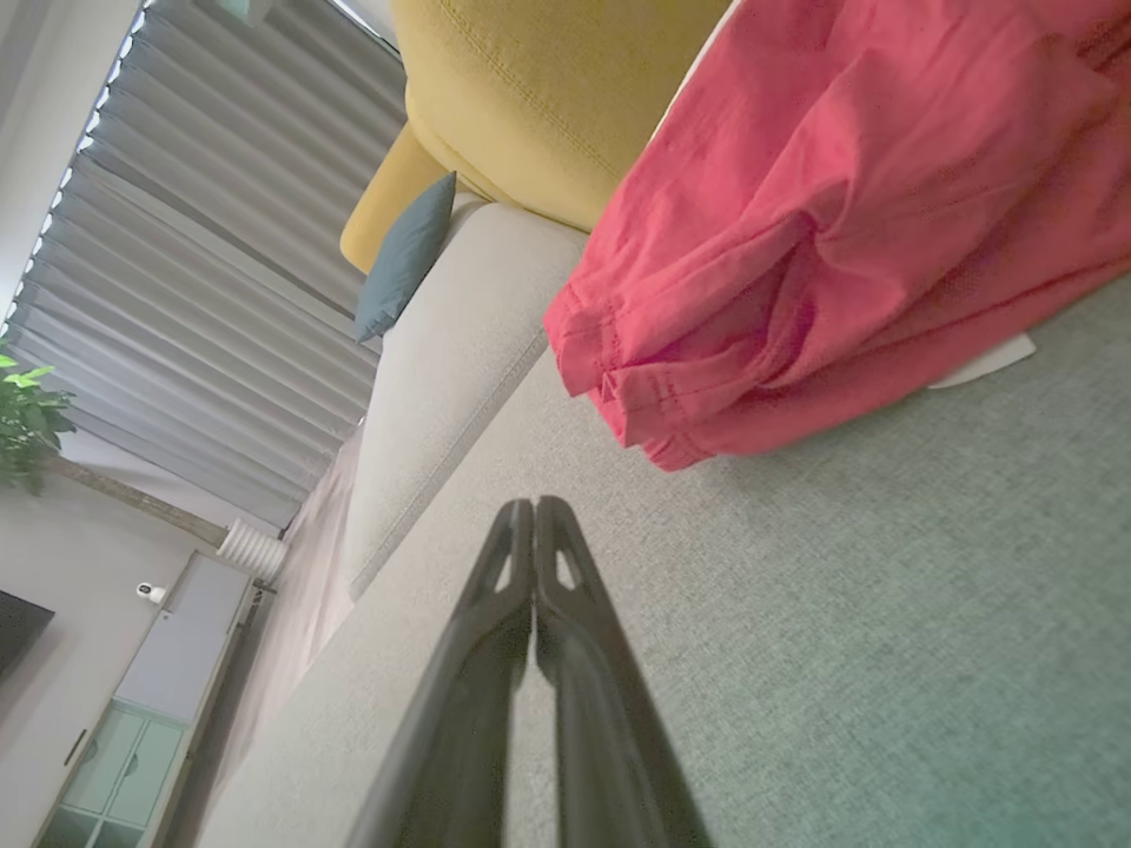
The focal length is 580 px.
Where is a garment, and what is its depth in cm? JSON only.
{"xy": [886, 192], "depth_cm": 12.9}
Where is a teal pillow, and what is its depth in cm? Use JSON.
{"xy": [415, 237], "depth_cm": 167.3}
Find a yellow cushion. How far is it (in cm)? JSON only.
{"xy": [541, 78], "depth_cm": 47.9}
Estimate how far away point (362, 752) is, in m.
0.326
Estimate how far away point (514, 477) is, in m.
0.341
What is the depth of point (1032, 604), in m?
0.121
